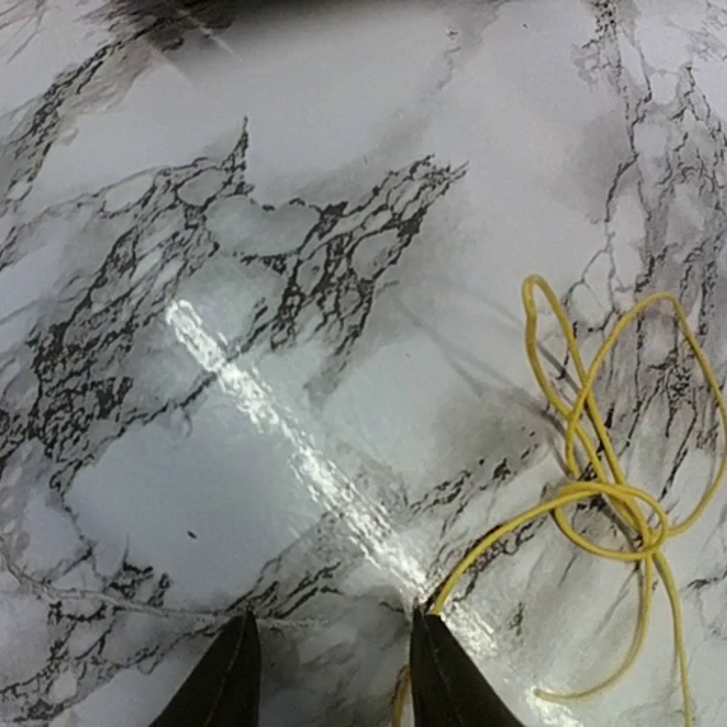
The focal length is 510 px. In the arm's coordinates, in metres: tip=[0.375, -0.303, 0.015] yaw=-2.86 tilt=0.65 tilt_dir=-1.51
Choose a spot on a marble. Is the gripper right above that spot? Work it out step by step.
Marble: at (185, 264)
Spot straight below the gripper: (330, 630)
Offset right in the picture ≈ -0.032 m
Offset up in the picture ≈ 0.079 m
Picture right, in the arm's axes = (cos(yaw), sin(yaw)) = (cos(-2.86), sin(-2.86)) = (-0.961, -0.278)
Picture up, in the arm's axes = (-sin(yaw), cos(yaw)) = (0.278, -0.961)
Move = offset right × picture right + offset up × picture up = -0.032 × (-0.961, -0.278) + 0.079 × (0.278, -0.961) = (0.053, -0.067) m
Target = tip + move = (0.375, -0.303) + (0.053, -0.067) = (0.428, -0.370) m
Length of the move = √(0.053² + (-0.067)²) = 0.085 m
Lined up (within 0.02 m)? 0.085 ≥ 0.02, so no
